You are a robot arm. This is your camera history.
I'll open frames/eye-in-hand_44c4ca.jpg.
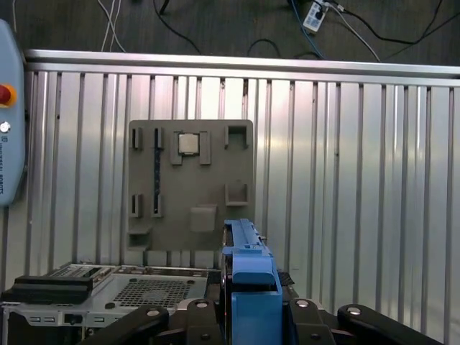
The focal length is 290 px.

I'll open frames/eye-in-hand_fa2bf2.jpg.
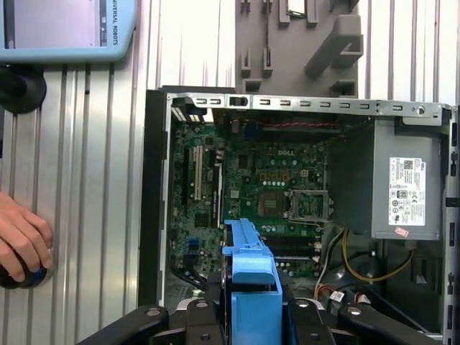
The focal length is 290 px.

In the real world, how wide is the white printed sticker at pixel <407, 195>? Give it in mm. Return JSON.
{"value_mm": 41}
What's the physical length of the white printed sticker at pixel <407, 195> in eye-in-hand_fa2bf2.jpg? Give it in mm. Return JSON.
{"value_mm": 77}
